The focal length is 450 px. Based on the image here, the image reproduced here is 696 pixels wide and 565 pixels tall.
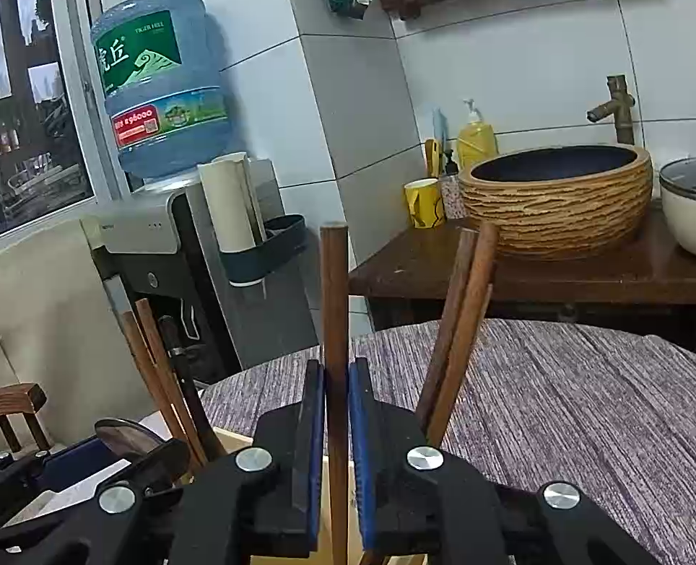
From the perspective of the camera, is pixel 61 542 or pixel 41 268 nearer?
pixel 61 542

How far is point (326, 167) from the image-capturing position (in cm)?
86.2

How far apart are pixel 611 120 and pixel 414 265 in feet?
1.935

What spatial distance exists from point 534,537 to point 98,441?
0.211 meters

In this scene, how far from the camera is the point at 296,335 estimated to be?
103.4 cm

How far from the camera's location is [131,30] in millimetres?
679

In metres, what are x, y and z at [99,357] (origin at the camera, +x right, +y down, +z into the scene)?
(-0.592, 0.187, 0.935)

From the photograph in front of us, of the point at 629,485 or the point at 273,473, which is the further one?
the point at 629,485

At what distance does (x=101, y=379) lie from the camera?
937 mm

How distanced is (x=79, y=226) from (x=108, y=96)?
31.9cm

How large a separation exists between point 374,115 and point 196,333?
62.5cm

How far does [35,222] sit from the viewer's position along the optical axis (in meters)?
0.848

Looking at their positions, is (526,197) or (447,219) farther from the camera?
(447,219)

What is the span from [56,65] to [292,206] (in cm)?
72.6

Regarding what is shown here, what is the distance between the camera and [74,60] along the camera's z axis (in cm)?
84.5

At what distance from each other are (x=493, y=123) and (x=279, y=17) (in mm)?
574

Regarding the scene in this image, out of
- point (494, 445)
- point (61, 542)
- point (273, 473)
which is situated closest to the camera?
point (61, 542)

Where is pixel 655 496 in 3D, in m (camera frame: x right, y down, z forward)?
(0.241, 0.170, 0.257)

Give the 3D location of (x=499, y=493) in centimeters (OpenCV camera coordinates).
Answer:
(2.9, 4.1, 7.6)

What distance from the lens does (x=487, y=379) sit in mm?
464

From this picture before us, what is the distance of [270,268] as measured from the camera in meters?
0.817

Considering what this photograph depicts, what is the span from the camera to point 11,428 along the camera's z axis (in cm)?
65.2

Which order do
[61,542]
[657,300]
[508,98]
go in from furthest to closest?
[508,98]
[657,300]
[61,542]
